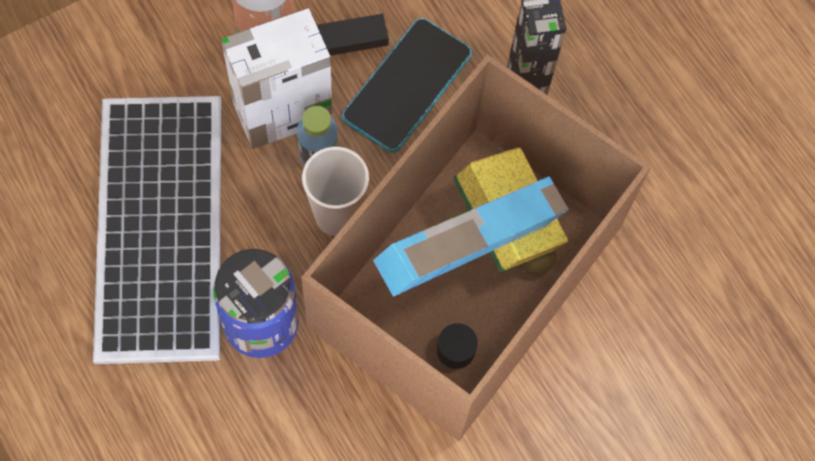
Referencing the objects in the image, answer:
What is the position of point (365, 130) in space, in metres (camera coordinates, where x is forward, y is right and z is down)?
(1.583, -0.046, -0.111)

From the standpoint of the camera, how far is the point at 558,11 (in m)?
1.428

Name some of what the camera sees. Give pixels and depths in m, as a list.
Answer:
- keyboard (159, 230): 1.527 m
- bottle (315, 133): 1.490 m

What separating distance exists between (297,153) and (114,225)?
21.4cm

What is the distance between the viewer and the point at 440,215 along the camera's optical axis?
1.556m

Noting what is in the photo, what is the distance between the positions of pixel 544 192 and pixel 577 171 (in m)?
0.096

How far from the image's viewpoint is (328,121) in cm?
149.2

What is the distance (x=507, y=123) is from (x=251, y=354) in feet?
1.201

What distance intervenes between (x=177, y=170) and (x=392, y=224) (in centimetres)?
24.3

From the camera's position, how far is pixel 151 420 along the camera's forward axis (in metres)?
1.470

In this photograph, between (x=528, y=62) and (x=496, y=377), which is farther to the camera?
(x=528, y=62)

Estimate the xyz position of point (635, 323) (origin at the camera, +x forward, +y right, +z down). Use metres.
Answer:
(1.524, 0.244, 0.099)

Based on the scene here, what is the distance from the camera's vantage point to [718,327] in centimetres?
152.5

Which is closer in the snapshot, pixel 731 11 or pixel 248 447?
pixel 248 447

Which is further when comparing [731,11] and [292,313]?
[731,11]

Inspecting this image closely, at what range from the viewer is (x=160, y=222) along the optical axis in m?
1.528

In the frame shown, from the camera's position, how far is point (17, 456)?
4.766 ft

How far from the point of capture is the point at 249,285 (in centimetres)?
138.3
